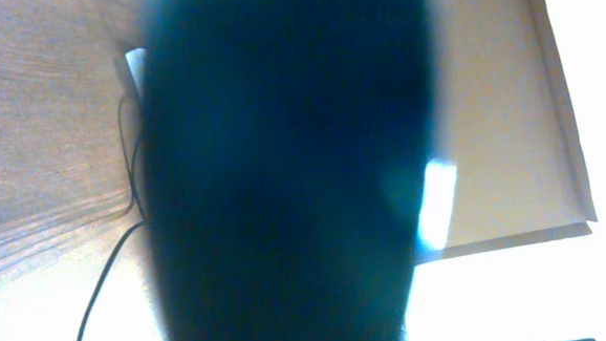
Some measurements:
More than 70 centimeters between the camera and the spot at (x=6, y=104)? No
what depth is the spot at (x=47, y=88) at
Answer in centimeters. The depth is 37.3 centimeters.
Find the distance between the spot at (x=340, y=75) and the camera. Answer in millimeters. The spot at (x=340, y=75) sits about 73 millimeters away.
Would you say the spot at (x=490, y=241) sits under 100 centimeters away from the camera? Yes
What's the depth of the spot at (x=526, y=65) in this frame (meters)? It's 0.807 meters away.
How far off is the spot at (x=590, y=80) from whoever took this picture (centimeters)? Somewhere near 75.4 centimeters.
